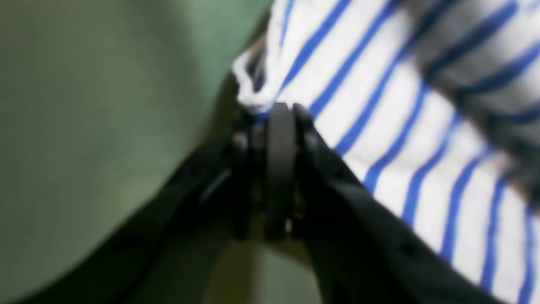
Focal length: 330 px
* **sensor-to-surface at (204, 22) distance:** 5.3 inches
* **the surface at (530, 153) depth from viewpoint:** 6.2 inches
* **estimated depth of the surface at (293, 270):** 5.2 inches
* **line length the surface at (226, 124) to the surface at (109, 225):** 2.3 inches
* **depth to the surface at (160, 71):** 5.1 inches
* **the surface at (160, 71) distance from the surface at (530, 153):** 6.9 inches
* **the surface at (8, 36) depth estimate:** 4.6 inches
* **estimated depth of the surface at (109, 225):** 4.7 inches
